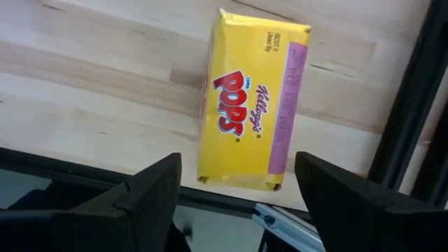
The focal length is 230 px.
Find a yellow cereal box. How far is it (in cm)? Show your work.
Pixel: (259, 46)
Endpoints: (233, 185), (263, 19)
Size in the image = √((263 − 233)² + (185 − 19)²) = 169 px
Real size ≈ 7.0 cm
Depth = focal length × real size / size in the image = 230 × 7.0 / 169 = 9.5 cm
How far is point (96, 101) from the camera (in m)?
0.210
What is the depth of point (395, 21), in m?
0.213
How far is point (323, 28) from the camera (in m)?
0.211
